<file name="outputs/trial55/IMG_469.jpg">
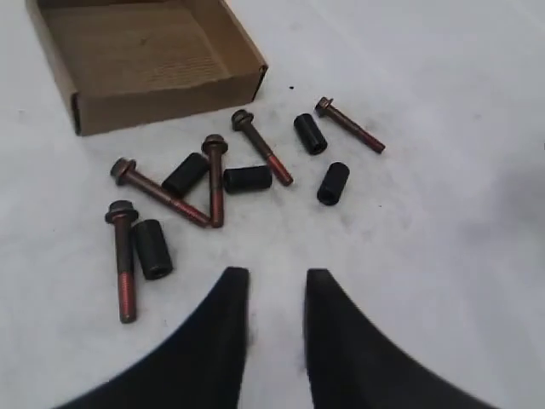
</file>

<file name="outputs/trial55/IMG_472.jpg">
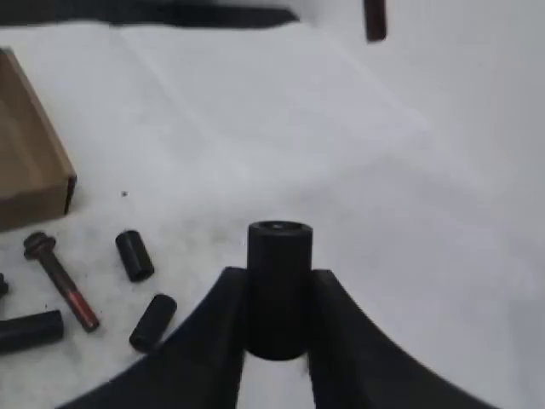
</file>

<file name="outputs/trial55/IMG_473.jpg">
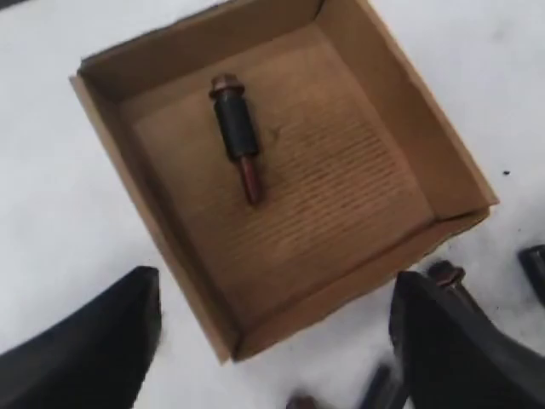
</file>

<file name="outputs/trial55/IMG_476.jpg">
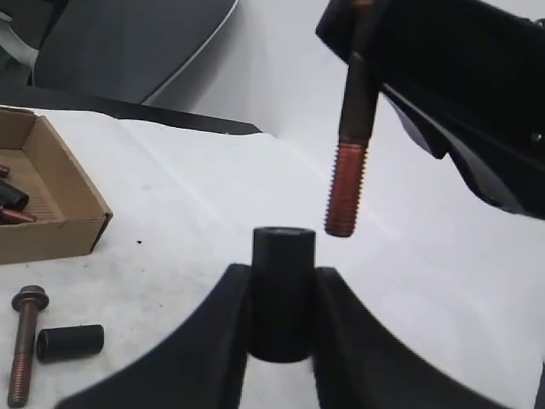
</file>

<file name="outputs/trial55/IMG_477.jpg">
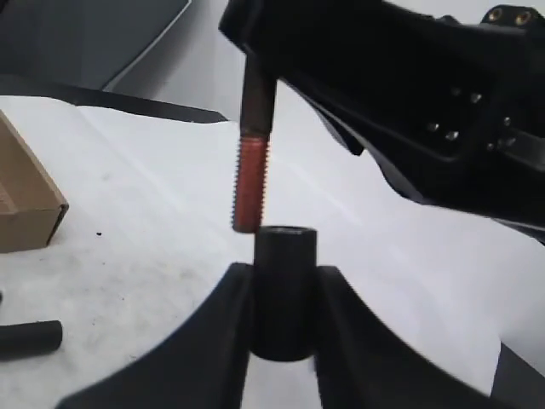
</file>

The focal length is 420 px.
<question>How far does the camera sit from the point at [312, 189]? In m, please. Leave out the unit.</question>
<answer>0.776</answer>
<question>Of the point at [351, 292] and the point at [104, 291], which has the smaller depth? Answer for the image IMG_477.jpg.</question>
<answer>point at [351, 292]</answer>
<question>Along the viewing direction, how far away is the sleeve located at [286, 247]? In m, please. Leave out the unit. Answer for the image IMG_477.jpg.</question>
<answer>0.108</answer>
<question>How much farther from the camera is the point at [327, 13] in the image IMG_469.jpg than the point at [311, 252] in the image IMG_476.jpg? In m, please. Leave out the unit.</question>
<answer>0.390</answer>
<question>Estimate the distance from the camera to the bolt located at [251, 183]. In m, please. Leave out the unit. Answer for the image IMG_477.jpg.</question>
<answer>0.108</answer>
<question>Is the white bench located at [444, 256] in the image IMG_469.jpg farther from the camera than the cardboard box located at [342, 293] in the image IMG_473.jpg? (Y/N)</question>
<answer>Y</answer>
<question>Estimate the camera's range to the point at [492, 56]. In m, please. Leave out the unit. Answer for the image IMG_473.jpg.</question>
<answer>0.277</answer>
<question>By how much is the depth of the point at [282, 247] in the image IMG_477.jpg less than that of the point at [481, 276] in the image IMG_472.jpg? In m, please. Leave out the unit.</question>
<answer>0.356</answer>
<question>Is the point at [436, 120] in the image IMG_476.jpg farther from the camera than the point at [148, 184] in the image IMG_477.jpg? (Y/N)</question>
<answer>N</answer>
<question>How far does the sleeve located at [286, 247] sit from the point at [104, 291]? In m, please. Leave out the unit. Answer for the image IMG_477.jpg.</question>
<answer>0.252</answer>
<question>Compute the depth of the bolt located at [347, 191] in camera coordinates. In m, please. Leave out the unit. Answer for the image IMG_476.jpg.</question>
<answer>0.109</answer>
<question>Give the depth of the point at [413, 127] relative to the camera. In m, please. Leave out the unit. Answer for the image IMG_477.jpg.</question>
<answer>0.122</answer>
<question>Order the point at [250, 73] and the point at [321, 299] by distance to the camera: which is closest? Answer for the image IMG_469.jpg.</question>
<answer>point at [321, 299]</answer>
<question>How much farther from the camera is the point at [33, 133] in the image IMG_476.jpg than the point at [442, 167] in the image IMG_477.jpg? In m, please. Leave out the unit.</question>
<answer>0.276</answer>
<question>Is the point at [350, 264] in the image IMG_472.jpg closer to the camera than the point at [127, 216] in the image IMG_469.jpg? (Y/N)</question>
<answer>N</answer>
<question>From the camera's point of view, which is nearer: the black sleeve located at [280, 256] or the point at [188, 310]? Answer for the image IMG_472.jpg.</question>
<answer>black sleeve located at [280, 256]</answer>
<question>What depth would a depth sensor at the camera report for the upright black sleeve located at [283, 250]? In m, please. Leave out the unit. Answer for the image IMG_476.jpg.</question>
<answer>0.107</answer>
